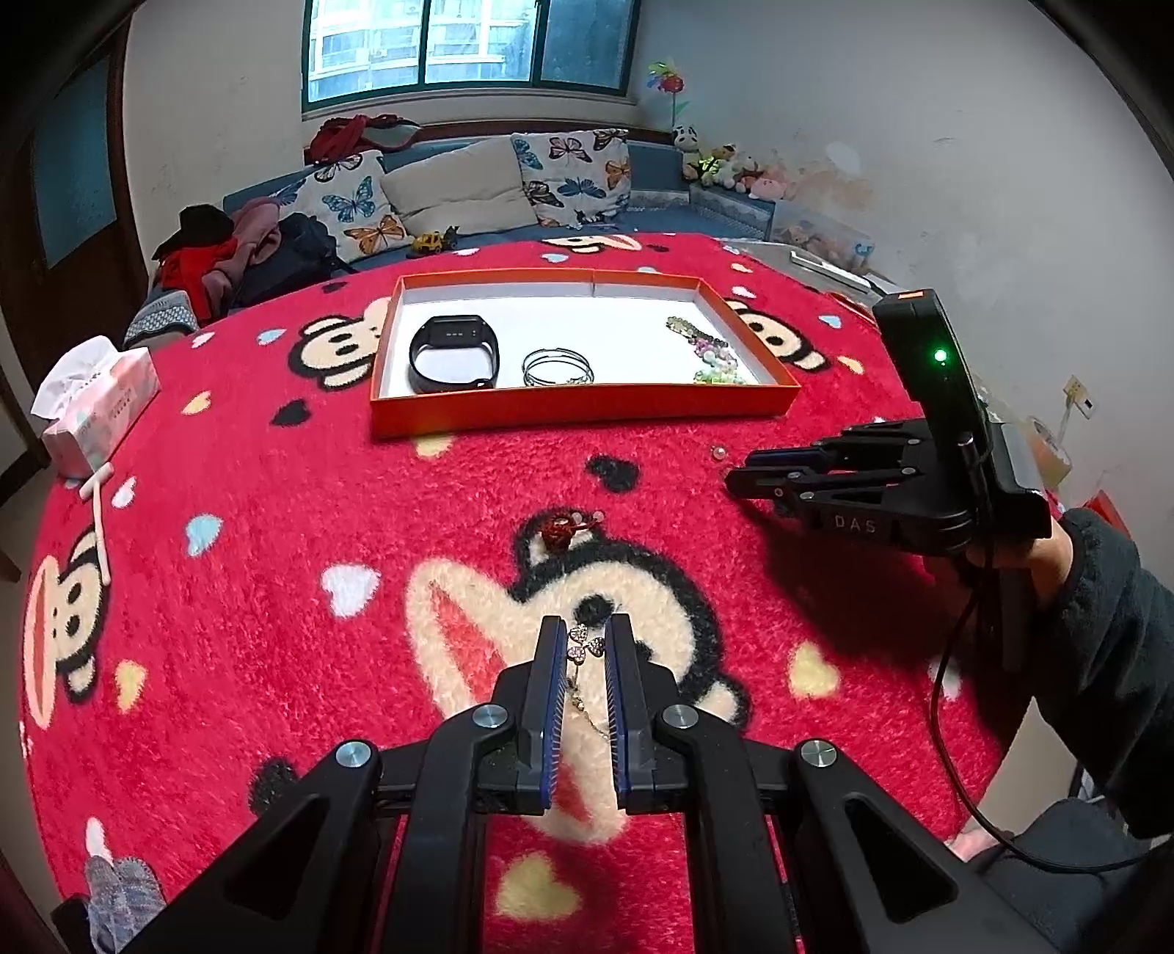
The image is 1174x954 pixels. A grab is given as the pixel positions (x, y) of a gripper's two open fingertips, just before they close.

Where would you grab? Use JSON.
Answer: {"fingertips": [[405, 350], [514, 354]]}

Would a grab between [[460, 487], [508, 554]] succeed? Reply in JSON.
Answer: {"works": false, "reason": "misses"}

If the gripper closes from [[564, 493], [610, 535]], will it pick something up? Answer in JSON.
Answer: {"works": false, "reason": "misses"}

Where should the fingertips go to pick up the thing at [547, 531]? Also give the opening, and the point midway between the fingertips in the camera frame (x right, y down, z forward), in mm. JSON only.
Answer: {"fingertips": [[541, 508], [586, 553]], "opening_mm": 35, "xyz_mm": [-12, 10, 226]}

